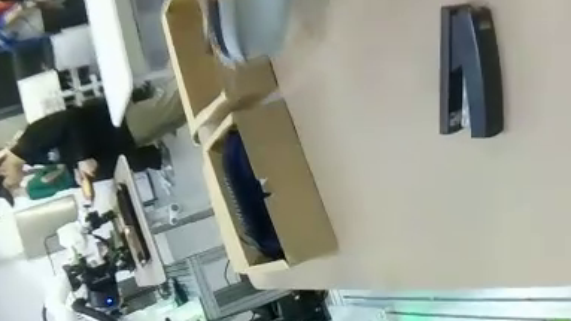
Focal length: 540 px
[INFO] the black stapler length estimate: 4.5 inches
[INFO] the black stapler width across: 2.1 inches
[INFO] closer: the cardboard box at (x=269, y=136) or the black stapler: The black stapler
